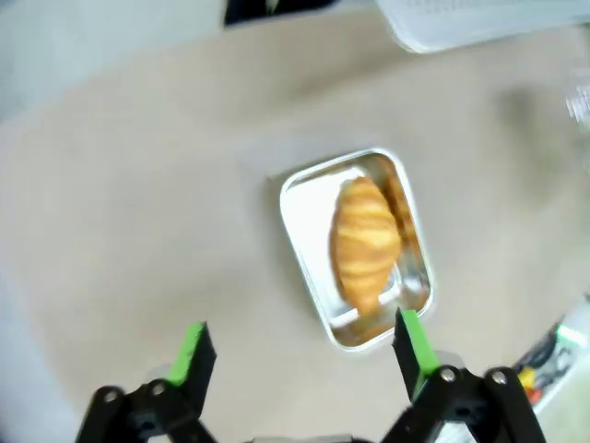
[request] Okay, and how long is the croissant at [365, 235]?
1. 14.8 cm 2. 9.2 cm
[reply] 1
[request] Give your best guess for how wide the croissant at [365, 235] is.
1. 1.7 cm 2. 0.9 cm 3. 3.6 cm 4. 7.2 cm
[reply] 4
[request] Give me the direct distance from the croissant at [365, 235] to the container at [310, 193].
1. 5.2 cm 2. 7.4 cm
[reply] 2
